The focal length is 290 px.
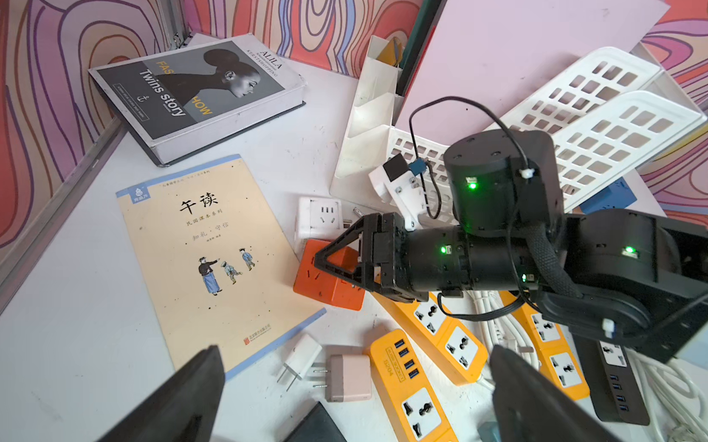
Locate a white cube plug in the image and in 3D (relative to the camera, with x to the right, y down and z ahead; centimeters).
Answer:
(320, 219), at (-4.1, -0.3, 35.7)

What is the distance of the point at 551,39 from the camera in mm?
301

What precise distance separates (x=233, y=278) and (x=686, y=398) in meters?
0.619

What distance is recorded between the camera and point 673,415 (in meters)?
0.395

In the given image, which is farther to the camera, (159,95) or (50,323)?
(159,95)

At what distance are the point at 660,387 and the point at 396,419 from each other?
38.2 cm

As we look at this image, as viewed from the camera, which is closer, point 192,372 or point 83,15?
point 192,372

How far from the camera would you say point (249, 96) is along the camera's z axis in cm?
45.2

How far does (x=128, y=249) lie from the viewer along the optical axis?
0.336 metres

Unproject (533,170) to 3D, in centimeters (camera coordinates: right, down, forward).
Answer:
(11.5, -3.1, 18.2)

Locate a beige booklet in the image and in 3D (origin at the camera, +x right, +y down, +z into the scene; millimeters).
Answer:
[209,259], at (-178, 44, 352)

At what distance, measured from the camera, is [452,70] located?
35.3 cm

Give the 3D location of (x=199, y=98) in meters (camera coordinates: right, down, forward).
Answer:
(-0.235, -0.175, 0.423)

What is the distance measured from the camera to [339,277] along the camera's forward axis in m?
0.294

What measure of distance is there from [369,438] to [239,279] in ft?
0.714

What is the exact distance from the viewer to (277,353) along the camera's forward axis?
325 mm

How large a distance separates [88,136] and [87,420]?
1.194ft

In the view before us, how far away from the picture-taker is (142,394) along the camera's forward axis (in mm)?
279

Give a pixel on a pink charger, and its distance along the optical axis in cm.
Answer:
(348, 377), 31.1 cm
